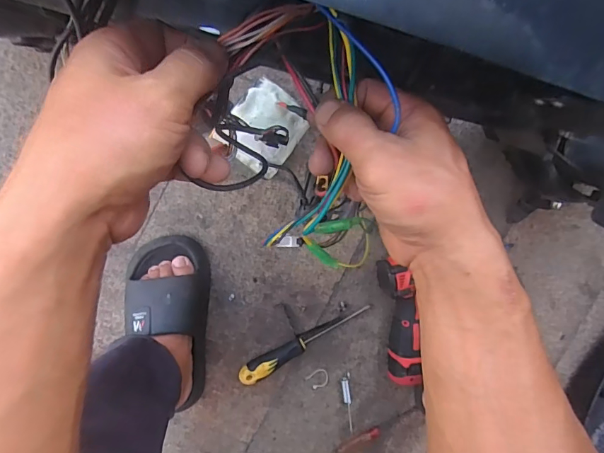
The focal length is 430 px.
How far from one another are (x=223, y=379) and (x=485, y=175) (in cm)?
51.3

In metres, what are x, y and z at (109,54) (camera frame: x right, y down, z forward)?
(-0.083, -0.075, 0.185)

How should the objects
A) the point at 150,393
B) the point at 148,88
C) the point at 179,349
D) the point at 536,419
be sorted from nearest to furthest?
1. the point at 148,88
2. the point at 536,419
3. the point at 150,393
4. the point at 179,349

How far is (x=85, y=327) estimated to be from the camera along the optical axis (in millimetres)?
186

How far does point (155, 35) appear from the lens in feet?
0.710

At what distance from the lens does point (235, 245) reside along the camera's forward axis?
646 mm

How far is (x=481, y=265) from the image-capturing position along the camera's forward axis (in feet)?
0.702

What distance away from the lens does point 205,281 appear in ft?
2.072

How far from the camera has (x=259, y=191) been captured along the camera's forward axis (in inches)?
25.07

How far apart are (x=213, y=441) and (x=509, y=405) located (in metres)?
0.586

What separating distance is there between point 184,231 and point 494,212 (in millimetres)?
480

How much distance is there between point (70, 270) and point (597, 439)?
89.2cm

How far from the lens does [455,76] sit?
0.290 metres

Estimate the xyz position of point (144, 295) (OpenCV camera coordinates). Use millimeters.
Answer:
(-214, 94, 582)

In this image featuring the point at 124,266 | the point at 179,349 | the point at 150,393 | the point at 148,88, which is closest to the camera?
the point at 148,88

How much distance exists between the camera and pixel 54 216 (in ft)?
0.531

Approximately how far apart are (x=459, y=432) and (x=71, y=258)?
0.202 m

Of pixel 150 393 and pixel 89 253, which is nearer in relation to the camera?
pixel 89 253

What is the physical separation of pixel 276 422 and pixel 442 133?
59.3 cm

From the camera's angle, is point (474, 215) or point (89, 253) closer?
point (89, 253)

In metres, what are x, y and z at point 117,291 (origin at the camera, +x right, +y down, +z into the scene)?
(-0.271, 0.096, 0.629)

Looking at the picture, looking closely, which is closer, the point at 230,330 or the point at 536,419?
the point at 536,419

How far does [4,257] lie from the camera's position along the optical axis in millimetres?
155
